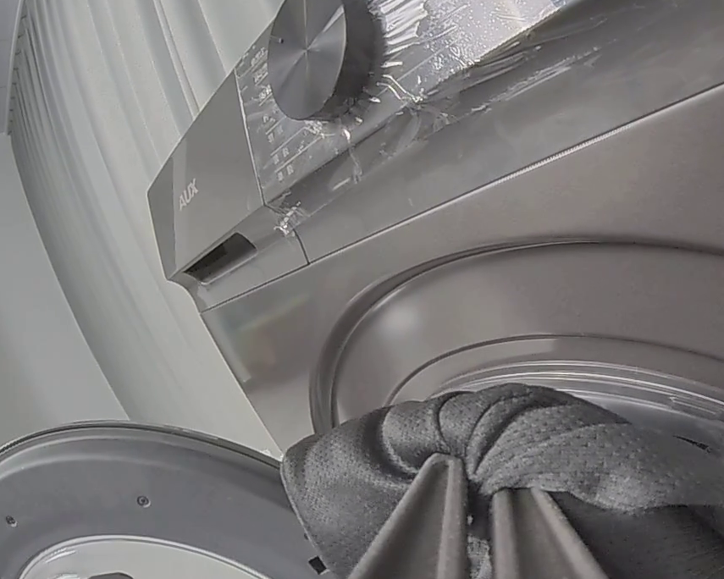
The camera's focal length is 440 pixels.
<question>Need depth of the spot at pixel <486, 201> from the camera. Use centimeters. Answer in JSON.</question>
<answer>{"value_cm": 15.8}</answer>
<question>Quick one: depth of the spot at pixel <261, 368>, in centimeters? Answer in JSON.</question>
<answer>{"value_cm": 36.9}</answer>
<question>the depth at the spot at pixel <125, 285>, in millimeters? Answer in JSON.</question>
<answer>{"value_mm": 2236}</answer>
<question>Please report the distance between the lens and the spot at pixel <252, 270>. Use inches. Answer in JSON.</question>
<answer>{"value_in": 11.9}</answer>
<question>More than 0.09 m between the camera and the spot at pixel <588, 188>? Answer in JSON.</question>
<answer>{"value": true}</answer>
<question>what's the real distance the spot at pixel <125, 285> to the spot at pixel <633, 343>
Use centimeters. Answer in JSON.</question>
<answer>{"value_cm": 246.8}</answer>
